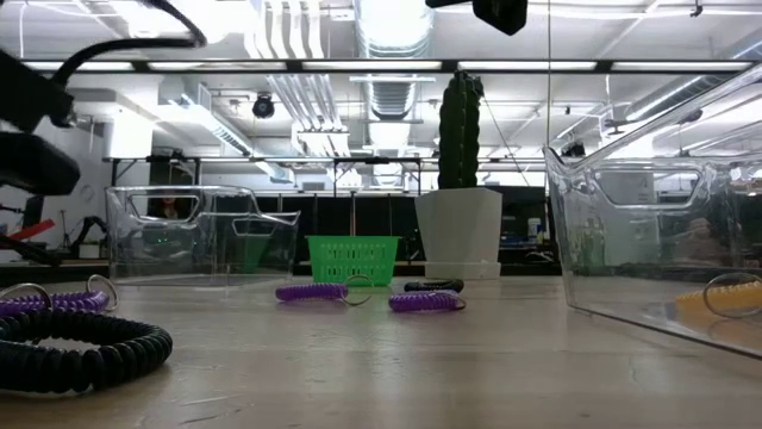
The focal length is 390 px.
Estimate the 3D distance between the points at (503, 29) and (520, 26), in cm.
1.8
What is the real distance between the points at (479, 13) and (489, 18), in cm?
1.7
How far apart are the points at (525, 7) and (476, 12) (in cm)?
6.0
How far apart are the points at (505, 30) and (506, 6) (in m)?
0.024
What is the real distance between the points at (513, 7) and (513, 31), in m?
0.025
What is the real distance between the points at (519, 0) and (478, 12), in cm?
6.3
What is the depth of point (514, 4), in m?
0.374
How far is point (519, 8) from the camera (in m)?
0.377
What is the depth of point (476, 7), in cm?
42.0
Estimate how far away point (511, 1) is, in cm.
39.3
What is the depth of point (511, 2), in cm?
39.4
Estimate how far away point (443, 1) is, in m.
0.345
